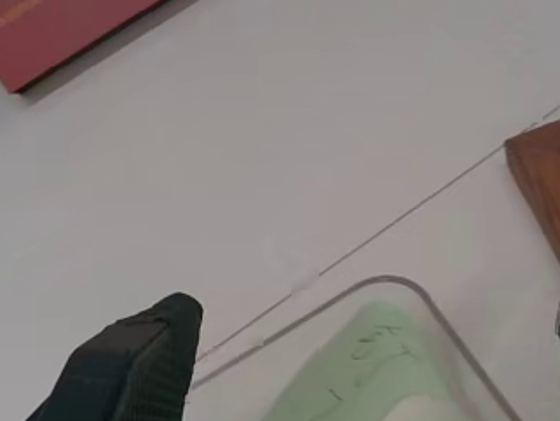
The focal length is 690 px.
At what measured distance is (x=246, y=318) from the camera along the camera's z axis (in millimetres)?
254

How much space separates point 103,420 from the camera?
6.7cm

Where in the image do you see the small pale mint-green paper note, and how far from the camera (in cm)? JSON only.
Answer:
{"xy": [355, 393], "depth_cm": 20.2}

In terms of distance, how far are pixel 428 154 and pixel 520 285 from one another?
76 mm

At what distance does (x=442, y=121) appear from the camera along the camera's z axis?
0.937 feet

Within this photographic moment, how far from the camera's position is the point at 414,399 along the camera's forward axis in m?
0.20

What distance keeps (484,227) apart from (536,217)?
0.02 metres

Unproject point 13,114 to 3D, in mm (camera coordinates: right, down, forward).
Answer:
(-163, -58, 437)

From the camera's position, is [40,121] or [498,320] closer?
[498,320]

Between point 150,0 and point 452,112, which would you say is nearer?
point 452,112

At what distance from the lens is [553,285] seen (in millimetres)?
214

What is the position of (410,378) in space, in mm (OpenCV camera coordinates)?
(41, 53, 210)

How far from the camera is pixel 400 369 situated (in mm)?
211

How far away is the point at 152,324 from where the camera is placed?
0.297 feet

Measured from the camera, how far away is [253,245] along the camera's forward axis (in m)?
0.28

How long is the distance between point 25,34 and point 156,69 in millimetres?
82

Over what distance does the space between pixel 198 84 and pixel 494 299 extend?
219mm
